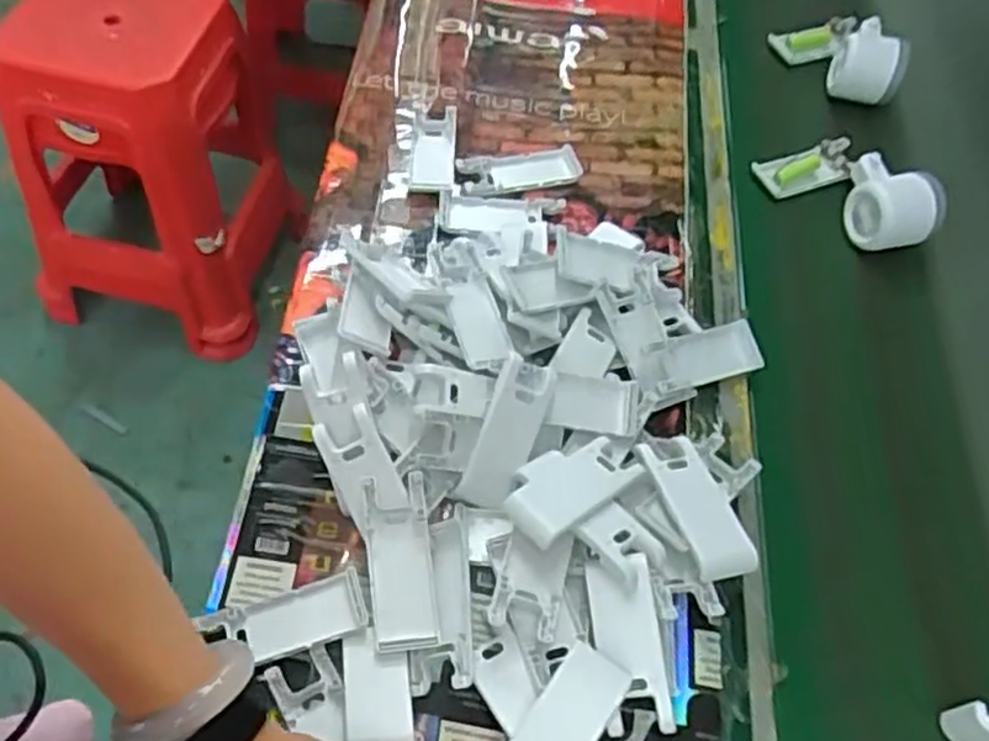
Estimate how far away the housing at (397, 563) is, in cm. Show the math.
Opposite edges: (413, 472), (430, 646)
Real size ≈ 10.8 cm
Size in the image = √((430 - 413)² + (646 - 472)²) = 175 px
Focal length ≈ 840 px
Depth = focal length · real size / size in the image = 840 · 10.8 / 175 = 51.8 cm
